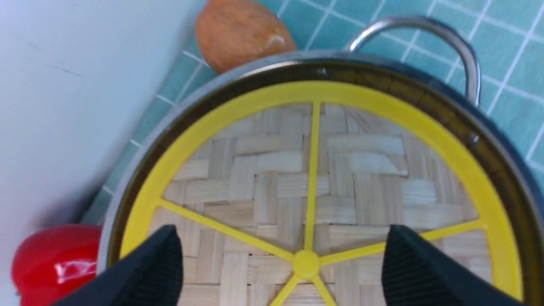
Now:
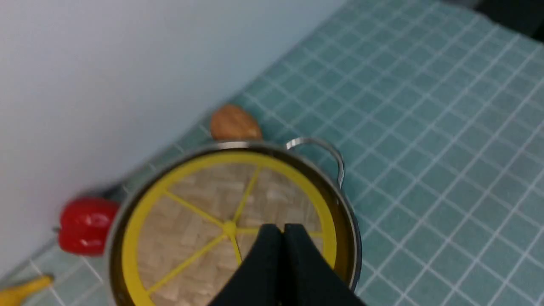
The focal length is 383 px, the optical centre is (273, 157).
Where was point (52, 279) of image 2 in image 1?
out of view
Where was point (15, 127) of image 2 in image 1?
out of view
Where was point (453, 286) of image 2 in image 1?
out of view
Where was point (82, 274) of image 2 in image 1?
out of view
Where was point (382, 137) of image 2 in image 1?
out of view
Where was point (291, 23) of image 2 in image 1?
out of view
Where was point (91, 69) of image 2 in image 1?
out of view
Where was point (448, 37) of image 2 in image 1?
out of view
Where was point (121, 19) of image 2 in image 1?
out of view
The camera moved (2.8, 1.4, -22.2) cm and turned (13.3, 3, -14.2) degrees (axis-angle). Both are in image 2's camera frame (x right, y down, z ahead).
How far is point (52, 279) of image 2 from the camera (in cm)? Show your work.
Match in image 1: out of view, so can't triangulate
Depth: about 46.9 cm
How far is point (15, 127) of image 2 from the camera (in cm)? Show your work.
Match in image 1: out of view, so can't triangulate
Depth: about 33.1 cm
